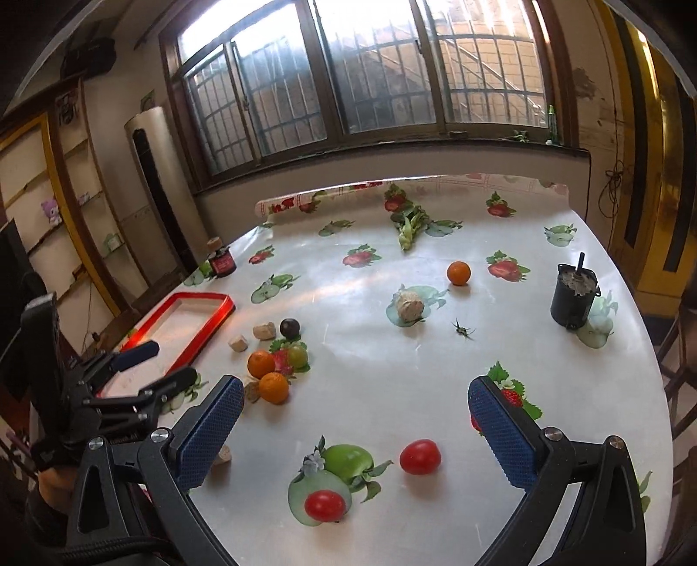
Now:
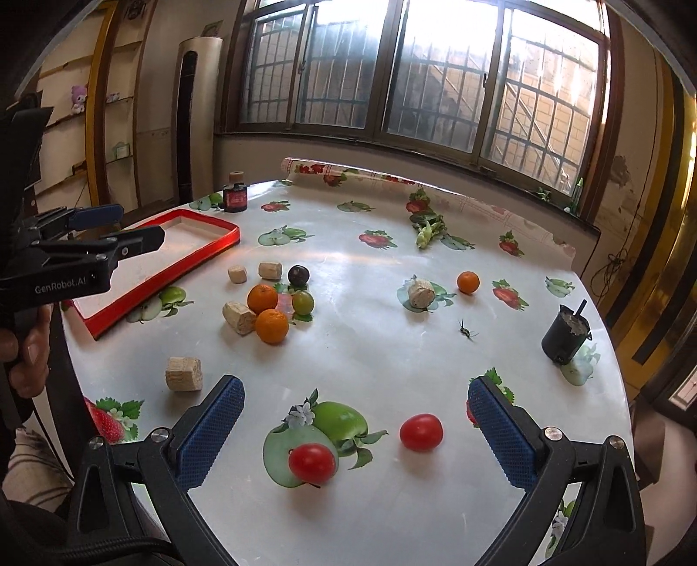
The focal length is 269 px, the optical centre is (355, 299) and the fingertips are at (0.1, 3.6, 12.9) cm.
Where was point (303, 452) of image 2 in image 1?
[314, 499]
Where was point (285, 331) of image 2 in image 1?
[287, 389]
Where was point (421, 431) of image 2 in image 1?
[418, 457]
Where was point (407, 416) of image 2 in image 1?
[403, 446]
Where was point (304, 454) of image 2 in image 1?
[315, 501]
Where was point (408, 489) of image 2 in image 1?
[417, 510]
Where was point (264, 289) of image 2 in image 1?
[257, 357]
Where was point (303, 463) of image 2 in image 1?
[316, 509]
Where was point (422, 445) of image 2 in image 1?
[423, 469]
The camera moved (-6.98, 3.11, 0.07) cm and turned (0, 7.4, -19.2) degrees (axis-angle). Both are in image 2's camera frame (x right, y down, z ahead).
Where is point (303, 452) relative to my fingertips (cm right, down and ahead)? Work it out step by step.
In image 1: (314, 499)
Lens distortion: too large to triangulate
Depth by eye ≈ 15.7 cm
Right of the camera ≈ -3.5 cm
Down from the camera ≈ 10.2 cm
From the fingertips = (right, down, depth) − fingertips = (-3.5, 10.2, 15.7) − (0.1, 3.6, 12.9) = (-3.6, 6.6, 2.8) cm
Between the fingers? no
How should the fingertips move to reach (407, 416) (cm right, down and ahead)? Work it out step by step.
In image 1: (403, 446)
Lens distortion: large, but it mostly cancels out here
Corrected for the turn = (403, 446) rotated by (0, -7.4, 19.2) degrees = (318, 447)
Shift in x = 318 − 407 = -89 px
Pixels from centre = 318 − 355 = -37 px
Depth = (focal length × move right − pixels from centre × move ahead) / shift = (269 × (-6.98) − (-37) × 0.07) / (-89) = (-1877.62 − (-2.59)) / (-89) = -1875.03 / (-89) = 21.1 cm
Right of the camera ≈ 4.4 cm
Down from the camera ≈ 10.0 cm
From the fingertips = (right, down, depth) − fingertips = (4.4, 10.0, 21.1) − (0.1, 3.6, 12.9) = (4.3, 6.4, 8.2) cm
Between the fingers? no
